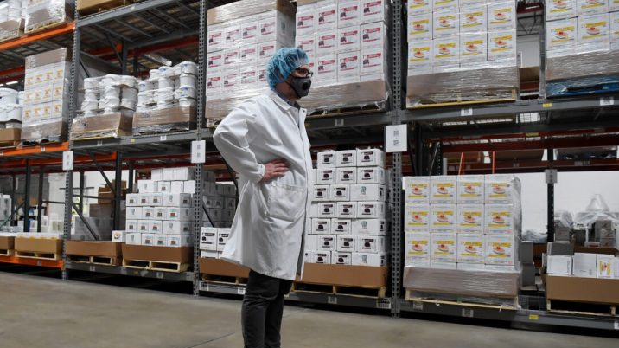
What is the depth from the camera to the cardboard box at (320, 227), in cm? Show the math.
Edges: (308, 225), (331, 225)
Physical span across the view: about 24.0 cm
Span in the image = 331 - 308 = 23 px
Focal length: about 490 px
Distance = focal length * physical span / span in the image = 490 * 24.0 / 23 = 511.3 cm
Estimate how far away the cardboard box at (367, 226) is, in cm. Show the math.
Edges: (351, 227), (387, 227)
Physical span across the view: about 36.4 cm
Span in the image = 387 - 351 = 36 px
Distance = focal length * physical span / span in the image = 490 * 36.4 / 36 = 495.4 cm
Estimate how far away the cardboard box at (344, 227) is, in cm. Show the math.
Edges: (331, 226), (353, 226)
Physical span across the view: about 23.1 cm
Span in the image = 353 - 331 = 22 px
Distance = focal length * physical span / span in the image = 490 * 23.1 / 22 = 514.5 cm
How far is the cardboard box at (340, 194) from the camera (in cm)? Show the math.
Edges: (329, 193), (350, 193)
Physical span across the view: about 21.9 cm
Span in the image = 350 - 329 = 21 px
Distance = focal length * physical span / span in the image = 490 * 21.9 / 21 = 511.0 cm
